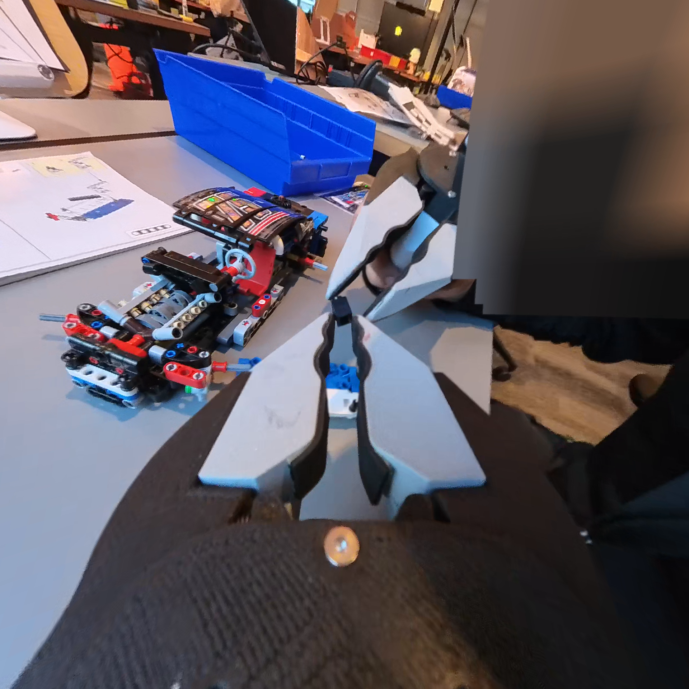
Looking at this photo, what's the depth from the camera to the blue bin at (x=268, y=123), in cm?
37.1
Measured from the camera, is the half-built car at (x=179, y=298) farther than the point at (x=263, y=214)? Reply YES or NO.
NO
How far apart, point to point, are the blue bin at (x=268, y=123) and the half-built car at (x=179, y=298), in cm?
31.0
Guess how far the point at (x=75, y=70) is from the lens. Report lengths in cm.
35.7
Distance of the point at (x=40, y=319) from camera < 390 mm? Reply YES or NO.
YES
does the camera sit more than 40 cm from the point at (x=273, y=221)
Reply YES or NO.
NO
